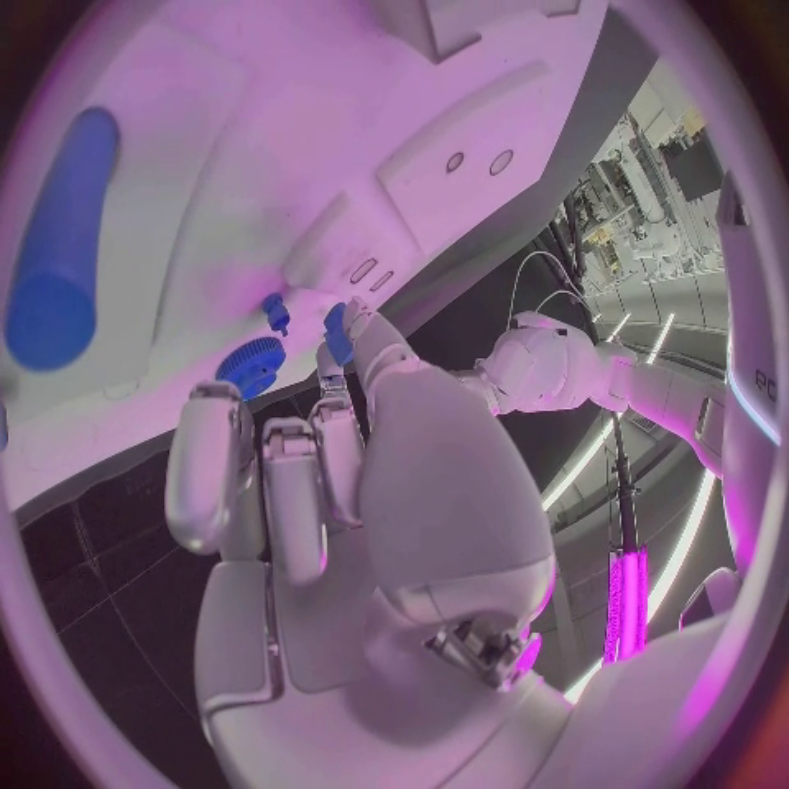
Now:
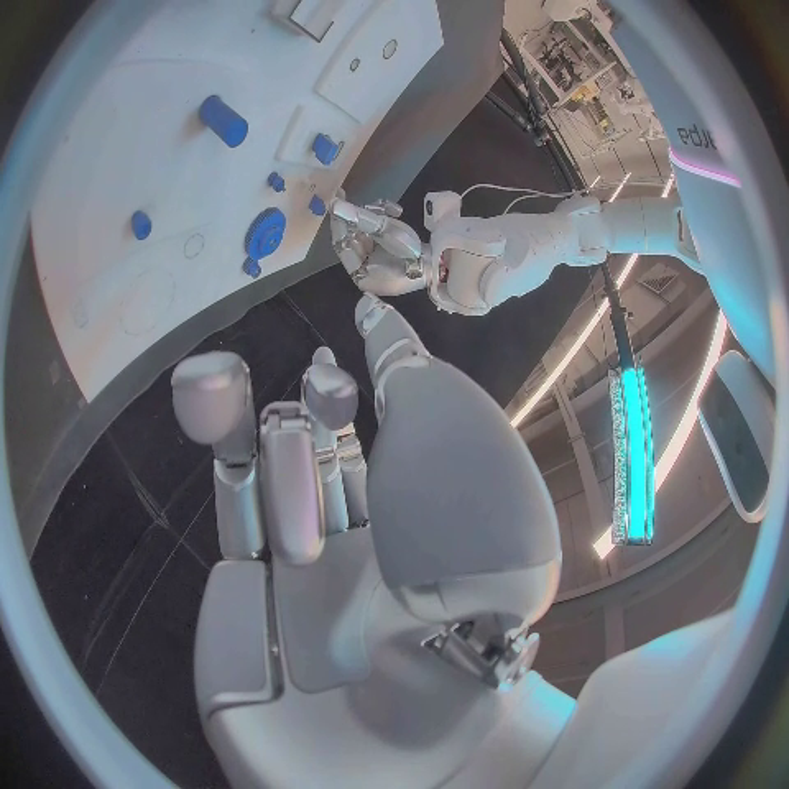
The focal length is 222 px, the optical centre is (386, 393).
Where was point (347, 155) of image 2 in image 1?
[388, 289]
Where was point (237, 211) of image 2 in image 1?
[202, 342]
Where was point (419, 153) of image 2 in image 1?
[459, 286]
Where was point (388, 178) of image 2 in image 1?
[421, 307]
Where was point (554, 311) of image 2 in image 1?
[552, 458]
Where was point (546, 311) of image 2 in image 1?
[544, 458]
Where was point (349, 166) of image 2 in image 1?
[386, 295]
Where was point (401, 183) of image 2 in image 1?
[431, 311]
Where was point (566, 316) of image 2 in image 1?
[562, 464]
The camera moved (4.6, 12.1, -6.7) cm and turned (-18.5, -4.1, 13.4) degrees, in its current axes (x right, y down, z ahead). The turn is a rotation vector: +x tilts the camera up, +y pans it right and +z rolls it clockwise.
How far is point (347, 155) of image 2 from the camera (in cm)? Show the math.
Same point in image 1: (388, 289)
Lens distortion: too large to triangulate
Estimated depth ≈ 24.9 cm
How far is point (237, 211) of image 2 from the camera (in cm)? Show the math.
Same point in image 1: (202, 342)
Lens distortion: too large to triangulate
Estimated depth ≈ 17.1 cm
